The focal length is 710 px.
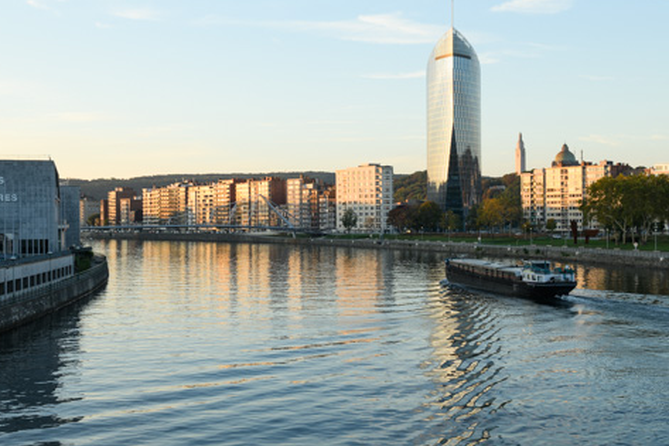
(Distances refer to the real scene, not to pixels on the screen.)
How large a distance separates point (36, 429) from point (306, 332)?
25581mm

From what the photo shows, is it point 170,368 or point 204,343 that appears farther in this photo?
point 204,343

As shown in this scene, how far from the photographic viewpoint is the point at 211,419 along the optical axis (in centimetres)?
2931

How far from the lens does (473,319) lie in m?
58.3

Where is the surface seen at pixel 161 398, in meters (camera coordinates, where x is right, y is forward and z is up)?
(-7.99, 32.67, -8.13)

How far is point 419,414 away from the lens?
29.7 metres

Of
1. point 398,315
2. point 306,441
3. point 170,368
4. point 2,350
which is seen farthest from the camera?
point 398,315

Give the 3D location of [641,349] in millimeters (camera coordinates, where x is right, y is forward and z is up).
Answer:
(18743, 43050, -7697)

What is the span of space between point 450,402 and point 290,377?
9.20 meters

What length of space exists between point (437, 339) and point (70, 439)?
1059 inches

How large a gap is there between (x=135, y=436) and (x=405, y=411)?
36.5 ft

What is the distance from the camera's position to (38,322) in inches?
2378

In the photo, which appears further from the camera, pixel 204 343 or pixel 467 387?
pixel 204 343

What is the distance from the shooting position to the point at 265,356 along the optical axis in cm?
4270

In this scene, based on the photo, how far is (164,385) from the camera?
116ft

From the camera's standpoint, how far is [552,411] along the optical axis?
3014 centimetres

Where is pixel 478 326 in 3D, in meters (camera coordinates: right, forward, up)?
(11.16, 54.53, -8.00)

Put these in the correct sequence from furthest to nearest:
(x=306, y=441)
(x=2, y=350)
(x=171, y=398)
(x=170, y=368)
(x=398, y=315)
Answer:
(x=398, y=315), (x=2, y=350), (x=170, y=368), (x=171, y=398), (x=306, y=441)

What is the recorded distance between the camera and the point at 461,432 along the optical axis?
89.3 ft

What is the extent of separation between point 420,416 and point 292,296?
49.4 meters

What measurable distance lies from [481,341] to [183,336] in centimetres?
2105

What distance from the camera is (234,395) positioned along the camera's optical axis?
33105mm

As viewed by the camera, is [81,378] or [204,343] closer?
[81,378]
